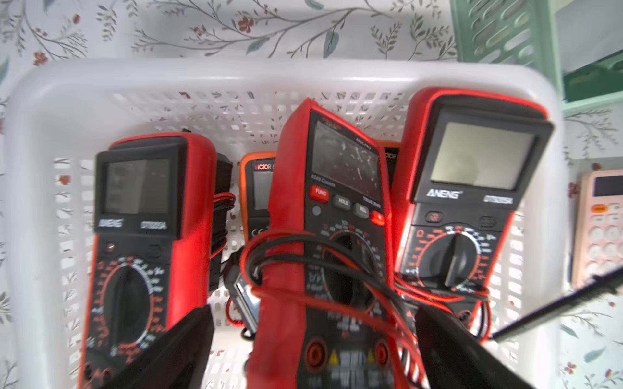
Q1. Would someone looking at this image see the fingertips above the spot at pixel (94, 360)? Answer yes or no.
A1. Yes.

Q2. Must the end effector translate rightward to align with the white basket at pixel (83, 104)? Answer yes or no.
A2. no

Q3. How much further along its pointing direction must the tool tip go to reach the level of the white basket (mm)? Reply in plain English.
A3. Counting only the direction the gripper points, the white basket is ahead of the jaw tips by 84 millimeters.

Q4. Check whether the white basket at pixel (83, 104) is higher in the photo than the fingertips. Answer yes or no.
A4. Yes.

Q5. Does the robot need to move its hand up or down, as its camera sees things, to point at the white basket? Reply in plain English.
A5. In the gripper's camera frame, the direction toward the white basket is up.

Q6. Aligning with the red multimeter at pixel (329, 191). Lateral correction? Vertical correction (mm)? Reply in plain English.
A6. The alignment correction needed for the red multimeter at pixel (329, 191) in the tool frame is 11 millimeters right and 33 millimeters up.

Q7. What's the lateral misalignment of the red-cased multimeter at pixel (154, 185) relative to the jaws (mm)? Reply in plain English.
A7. Seen from the wrist camera, the red-cased multimeter at pixel (154, 185) is offset from the fingertips by 101 millimeters left.

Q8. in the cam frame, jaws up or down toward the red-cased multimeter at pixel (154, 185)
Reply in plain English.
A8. To face the red-cased multimeter at pixel (154, 185) head-on, the arm should shift in its camera frame up.

